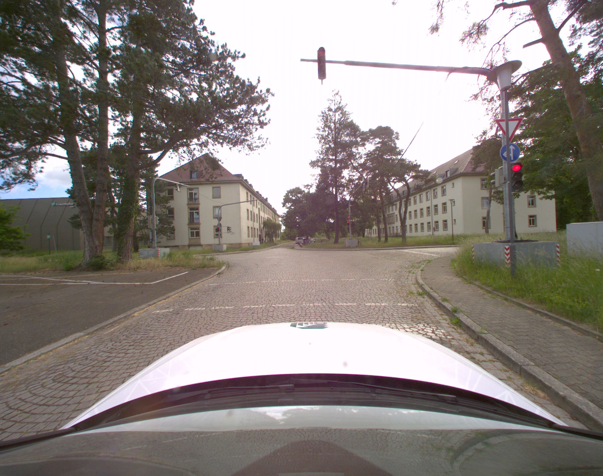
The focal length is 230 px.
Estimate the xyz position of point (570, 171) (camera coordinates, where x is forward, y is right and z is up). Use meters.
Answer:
(8.21, 9.65, 2.35)

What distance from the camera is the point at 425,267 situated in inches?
398

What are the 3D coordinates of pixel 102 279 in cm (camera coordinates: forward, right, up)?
(948, -854, -177)

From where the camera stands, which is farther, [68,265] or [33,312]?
[68,265]

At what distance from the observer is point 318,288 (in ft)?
22.7

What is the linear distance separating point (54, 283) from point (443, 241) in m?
32.7

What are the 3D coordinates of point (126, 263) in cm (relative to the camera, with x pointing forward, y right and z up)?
(1282, -1019, -152)

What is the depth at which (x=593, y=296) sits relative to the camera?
12.5 ft

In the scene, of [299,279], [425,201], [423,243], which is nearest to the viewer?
[299,279]

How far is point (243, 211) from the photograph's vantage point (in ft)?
138

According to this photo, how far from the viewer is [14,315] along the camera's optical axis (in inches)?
201

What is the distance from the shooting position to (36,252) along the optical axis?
36226mm

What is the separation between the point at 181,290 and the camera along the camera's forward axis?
24.6 feet

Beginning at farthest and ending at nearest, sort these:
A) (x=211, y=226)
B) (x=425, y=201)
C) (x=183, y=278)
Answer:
1. (x=425, y=201)
2. (x=211, y=226)
3. (x=183, y=278)

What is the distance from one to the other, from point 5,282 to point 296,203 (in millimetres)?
41981

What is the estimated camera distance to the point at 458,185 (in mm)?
41748

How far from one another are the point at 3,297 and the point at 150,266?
6.26 meters

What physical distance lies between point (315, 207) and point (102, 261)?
26458 mm

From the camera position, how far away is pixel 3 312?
5.32 meters

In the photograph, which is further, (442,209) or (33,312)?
(442,209)

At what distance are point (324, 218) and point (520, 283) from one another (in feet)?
92.4

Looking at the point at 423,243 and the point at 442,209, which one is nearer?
the point at 423,243

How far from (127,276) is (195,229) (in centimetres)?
3558
